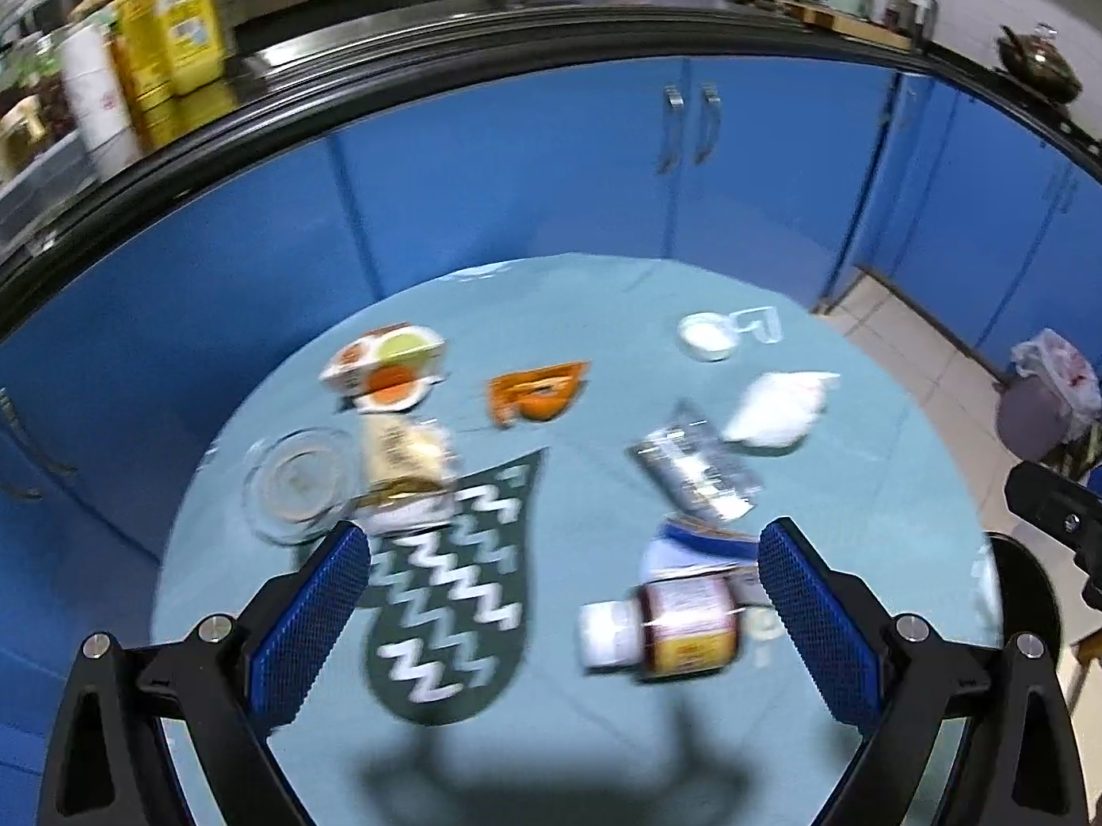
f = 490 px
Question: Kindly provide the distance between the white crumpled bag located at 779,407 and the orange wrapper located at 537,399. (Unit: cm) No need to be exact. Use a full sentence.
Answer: Measured in 3D, the distance from the white crumpled bag located at 779,407 to the orange wrapper located at 537,399 is 15 cm.

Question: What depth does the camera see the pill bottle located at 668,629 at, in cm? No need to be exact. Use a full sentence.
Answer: The camera is separated from the pill bottle located at 668,629 by 18 cm.

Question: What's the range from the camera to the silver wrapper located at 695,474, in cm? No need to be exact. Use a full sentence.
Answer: The silver wrapper located at 695,474 lies at roughly 27 cm from the camera.

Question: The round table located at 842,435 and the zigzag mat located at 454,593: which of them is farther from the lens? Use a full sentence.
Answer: Of the two, the round table located at 842,435 and the zigzag mat located at 454,593, the farther is the round table.

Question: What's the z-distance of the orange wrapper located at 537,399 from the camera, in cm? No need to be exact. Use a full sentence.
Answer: The orange wrapper located at 537,399 is at a depth of 30 cm.

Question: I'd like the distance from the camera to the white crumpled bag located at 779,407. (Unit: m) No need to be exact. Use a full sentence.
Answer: In camera coordinates, the white crumpled bag located at 779,407 has a depth of 0.28 m.

